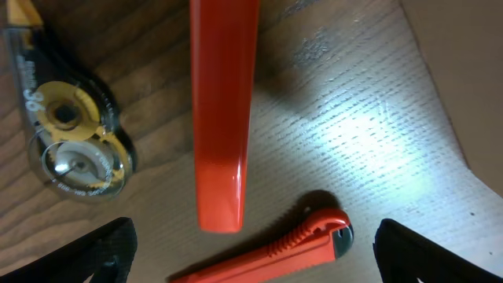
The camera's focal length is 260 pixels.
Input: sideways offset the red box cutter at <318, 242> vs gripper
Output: 4.0cm to the right
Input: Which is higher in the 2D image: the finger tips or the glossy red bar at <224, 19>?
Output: the glossy red bar at <224, 19>
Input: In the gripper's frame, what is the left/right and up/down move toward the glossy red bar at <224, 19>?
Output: 0.8cm to the left and 7.2cm up
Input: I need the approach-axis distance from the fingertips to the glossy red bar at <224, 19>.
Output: 1.6cm
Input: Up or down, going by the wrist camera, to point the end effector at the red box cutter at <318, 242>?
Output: down
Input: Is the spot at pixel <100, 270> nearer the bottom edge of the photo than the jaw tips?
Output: yes
